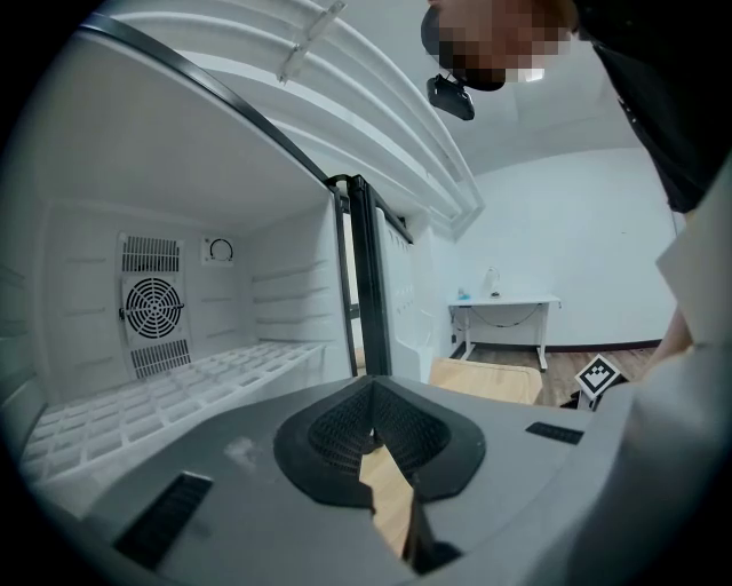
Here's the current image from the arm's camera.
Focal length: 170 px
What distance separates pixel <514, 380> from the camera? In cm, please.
I'd estimate 38.7 centimetres.
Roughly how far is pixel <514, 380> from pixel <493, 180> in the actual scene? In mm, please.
Close to 2651 millimetres.
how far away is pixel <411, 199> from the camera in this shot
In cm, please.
Depth: 141.6 centimetres.
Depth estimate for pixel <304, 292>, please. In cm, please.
The depth is 26.3 centimetres.
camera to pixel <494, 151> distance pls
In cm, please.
The camera is 171.3 centimetres from pixel <494, 151>.
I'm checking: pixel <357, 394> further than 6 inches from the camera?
no
